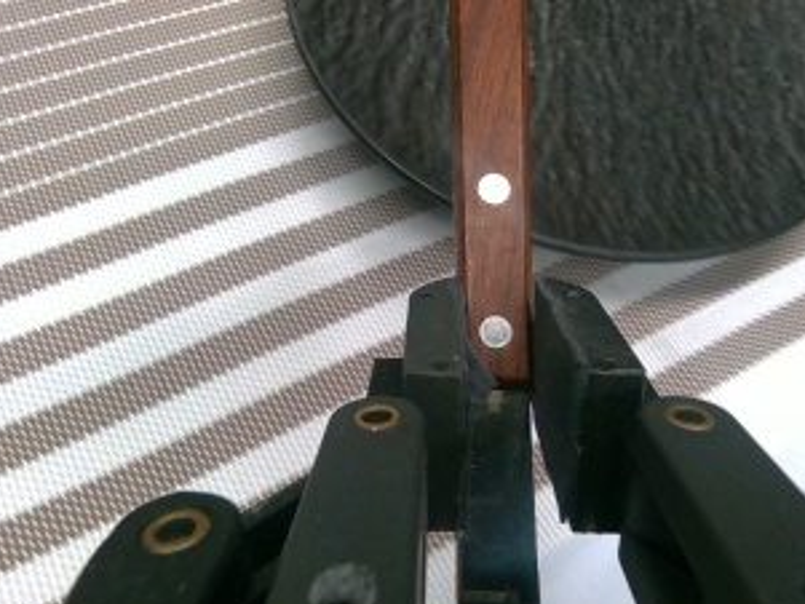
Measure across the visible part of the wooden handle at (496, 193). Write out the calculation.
Physical size ≈ 1.2 cm
Endpoints: (455, 194), (527, 193)
Apparent size = sqrt((527 - 455)^2 + (194 - 193)^2) = 72 px
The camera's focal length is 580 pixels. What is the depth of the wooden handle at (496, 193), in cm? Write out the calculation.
Distance = focal length * physical size / apparent size = 580 * 1.2 / 72 = 9.7 cm
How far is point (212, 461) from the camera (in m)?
0.150
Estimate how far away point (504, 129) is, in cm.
9.9
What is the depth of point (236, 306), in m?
0.166
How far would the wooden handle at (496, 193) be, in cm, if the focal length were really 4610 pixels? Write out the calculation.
Distance = focal length * physical size / apparent size = 4610 * 1.2 / 72 = 76.8 cm
